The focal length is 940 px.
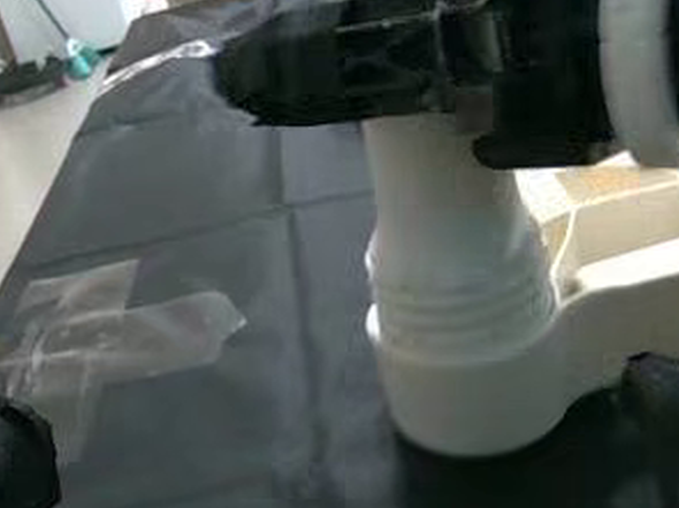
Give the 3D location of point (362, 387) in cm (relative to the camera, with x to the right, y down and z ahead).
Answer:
(0.7, 4.5, 31.1)

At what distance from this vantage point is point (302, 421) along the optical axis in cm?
30.0

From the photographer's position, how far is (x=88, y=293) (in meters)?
0.419

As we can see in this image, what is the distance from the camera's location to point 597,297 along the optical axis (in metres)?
0.273

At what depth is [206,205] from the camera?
1.584 ft

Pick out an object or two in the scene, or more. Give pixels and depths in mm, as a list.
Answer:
- corner socket (466, 375): 265 mm

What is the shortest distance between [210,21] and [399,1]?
2.201 feet

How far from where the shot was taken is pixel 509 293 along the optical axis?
262mm

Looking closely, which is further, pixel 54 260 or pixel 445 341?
pixel 54 260

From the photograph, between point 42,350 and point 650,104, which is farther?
point 42,350

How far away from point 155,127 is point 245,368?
32.6 centimetres

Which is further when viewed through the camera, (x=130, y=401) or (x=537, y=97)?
(x=130, y=401)

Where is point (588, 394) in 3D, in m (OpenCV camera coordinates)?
(0.075, 0.043, 0.286)

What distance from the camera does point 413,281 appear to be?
10.42 inches

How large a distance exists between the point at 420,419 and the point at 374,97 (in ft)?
0.353

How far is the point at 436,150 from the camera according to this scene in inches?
9.41

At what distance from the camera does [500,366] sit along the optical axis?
0.265m
